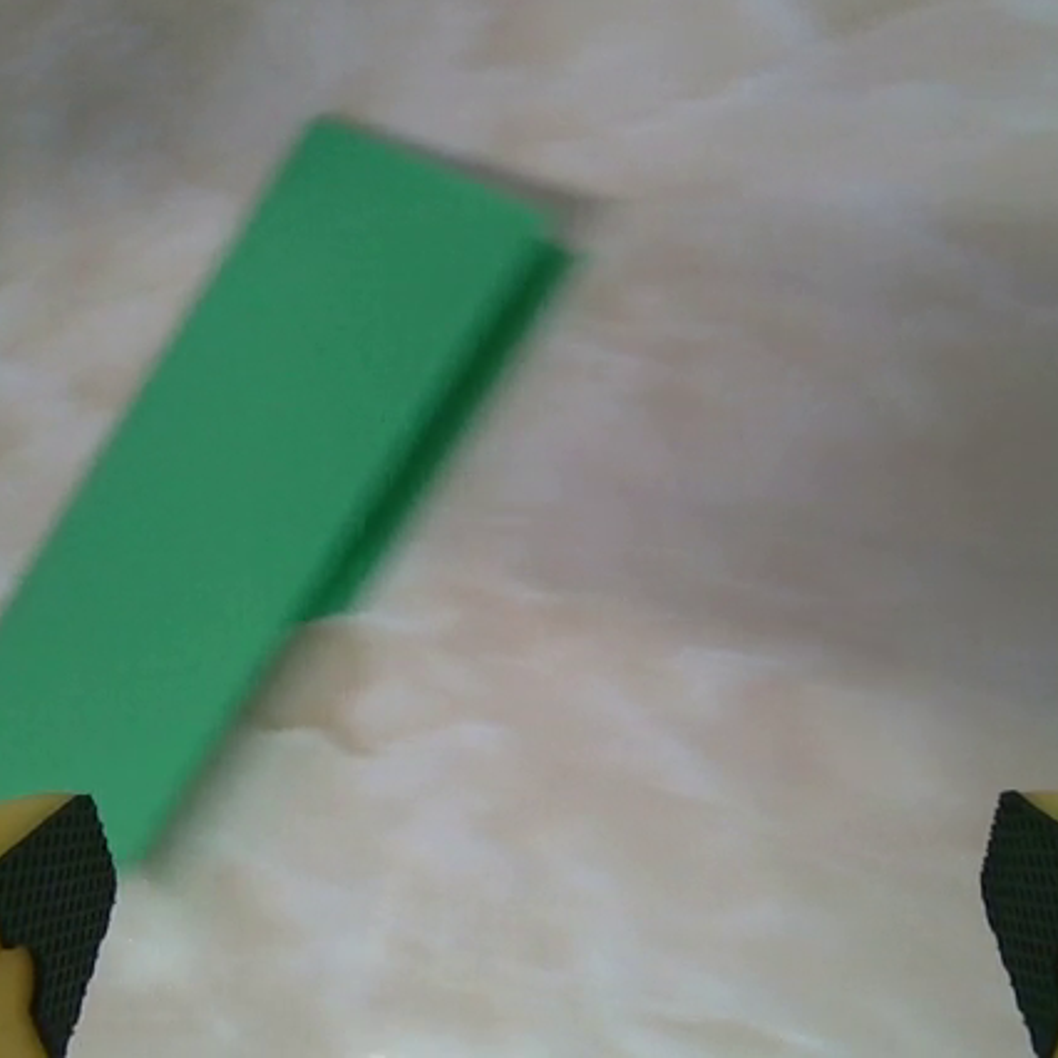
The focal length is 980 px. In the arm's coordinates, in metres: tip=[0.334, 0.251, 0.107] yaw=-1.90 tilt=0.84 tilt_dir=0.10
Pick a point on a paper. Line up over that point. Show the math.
Paper: pixel (247, 512)
Spot straight below the gripper: (772, 806)
Gap right in the image ≈ -0.119 m
Gap up in the image ≈ 0.066 m
Image right, in the arm's axes = (cos(yaw), sin(yaw)) = (cos(-1.90), sin(-1.90)) = (-0.323, -0.946)
Image up, in the arm's axes = (-sin(yaw), cos(yaw)) = (0.946, -0.323)
Move = gap right × image right + gap up × image up = -0.119 × (-0.323, -0.946) + 0.066 × (0.946, -0.323) = (0.101, 0.091) m
New position = tip + move = (0.334, 0.251) + (0.101, 0.091) = (0.435, 0.342) m
Length of the move = √(0.101² + 0.091²) = 0.136 m
Lined up before the move (within 0.02 m)? 0.136 ≥ 0.02, so no
